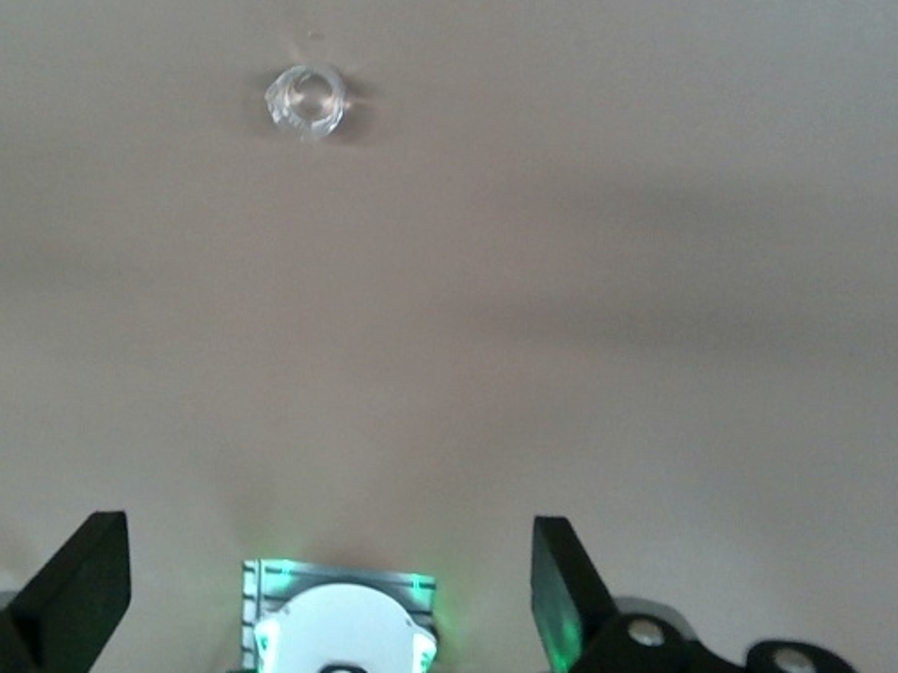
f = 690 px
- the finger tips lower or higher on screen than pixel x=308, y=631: higher
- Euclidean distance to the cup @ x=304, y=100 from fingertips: 407 mm
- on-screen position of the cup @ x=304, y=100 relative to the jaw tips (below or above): above
